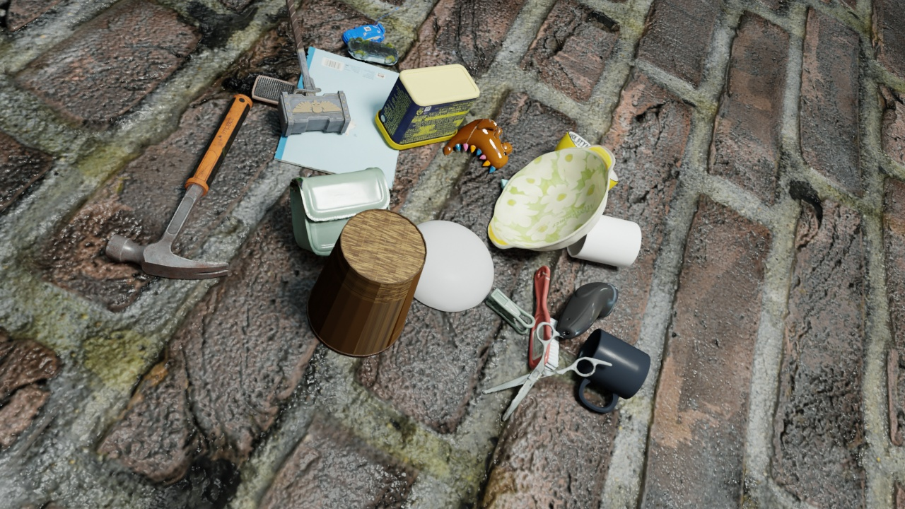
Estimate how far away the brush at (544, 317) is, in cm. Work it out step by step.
Opposite edges: (538, 268), (538, 363)
Real span across the view ≈ 13.6 cm
Apparent span = 363 - 268 = 95 px
Focal length ≈ 650 px
Distance from the camera = focal length × real span / apparent span = 650 × 13.6 / 95 = 93.1 cm
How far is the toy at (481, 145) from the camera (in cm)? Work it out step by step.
Opposite edges: (450, 138), (507, 161)
Real span across the view ≈ 10.1 cm
Apparent span = √((507 - 450)² + (161 - 138)²) = 61 px
Distance from the camera = focal length × real span / apparent span = 650 × 10.1 / 61 = 107.6 cm
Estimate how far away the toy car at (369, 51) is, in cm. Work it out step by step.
Opposite edges: (347, 46), (398, 57)
Real span across the view ≈ 8.9 cm
Apparent span = √((398 - 347)² + (57 - 46)²) = 52 px
Distance from the camera = focal length × real span / apparent span = 650 × 8.9 / 52 = 111.2 cm
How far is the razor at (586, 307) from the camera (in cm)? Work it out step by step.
Opposite edges: (556, 329), (615, 287)
Real span across the view ≈ 10.4 cm
Apparent span = √((615 - 556)² + (329 - 287)²) = 72 px
Distance from the camera = focal length × real span / apparent span = 650 × 10.4 / 72 = 93.9 cm
